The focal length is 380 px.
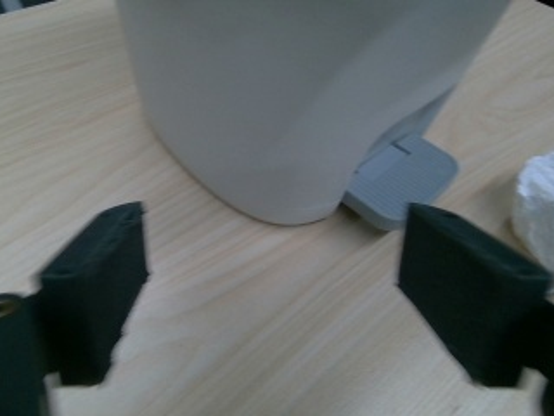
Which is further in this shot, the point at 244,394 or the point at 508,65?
the point at 508,65

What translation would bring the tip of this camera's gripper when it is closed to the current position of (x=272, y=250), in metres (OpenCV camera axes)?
(-0.002, 0.016, 0.100)

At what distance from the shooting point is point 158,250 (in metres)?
0.204

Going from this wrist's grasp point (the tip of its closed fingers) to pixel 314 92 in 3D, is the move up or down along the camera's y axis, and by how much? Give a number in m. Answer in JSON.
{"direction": "up", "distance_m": 0.052}

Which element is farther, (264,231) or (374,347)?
(264,231)

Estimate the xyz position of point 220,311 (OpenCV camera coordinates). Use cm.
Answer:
(-2.9, 5.2, 18.9)

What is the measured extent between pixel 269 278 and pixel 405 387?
0.269 feet

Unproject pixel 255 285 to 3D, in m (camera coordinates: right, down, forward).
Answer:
(-0.012, 0.041, 0.199)

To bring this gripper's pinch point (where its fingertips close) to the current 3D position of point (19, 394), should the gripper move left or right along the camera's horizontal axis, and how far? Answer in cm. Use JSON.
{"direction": "left", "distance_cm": 3.1}

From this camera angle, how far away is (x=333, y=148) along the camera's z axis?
17.1 centimetres

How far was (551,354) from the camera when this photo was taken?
0.226 feet

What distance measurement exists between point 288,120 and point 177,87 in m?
0.066

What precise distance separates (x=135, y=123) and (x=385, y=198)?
0.175m

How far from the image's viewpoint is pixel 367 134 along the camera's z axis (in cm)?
17.0

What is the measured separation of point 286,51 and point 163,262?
125mm

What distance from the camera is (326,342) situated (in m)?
0.187

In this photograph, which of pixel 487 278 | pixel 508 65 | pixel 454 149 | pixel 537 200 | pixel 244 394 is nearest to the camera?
pixel 487 278

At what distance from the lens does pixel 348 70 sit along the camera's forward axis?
0.452 ft

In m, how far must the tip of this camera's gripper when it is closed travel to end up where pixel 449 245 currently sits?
0.048

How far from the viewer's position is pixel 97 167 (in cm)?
23.2

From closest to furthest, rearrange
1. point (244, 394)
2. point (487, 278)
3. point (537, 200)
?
1. point (487, 278)
2. point (244, 394)
3. point (537, 200)

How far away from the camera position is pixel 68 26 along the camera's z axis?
32.1cm

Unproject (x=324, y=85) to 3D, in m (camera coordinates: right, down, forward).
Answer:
(0.018, -0.046, 0.143)

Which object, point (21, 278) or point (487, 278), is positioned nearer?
point (487, 278)

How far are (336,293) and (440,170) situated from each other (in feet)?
0.307

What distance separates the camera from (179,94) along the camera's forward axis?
19.0 cm

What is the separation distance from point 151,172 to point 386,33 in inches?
6.42
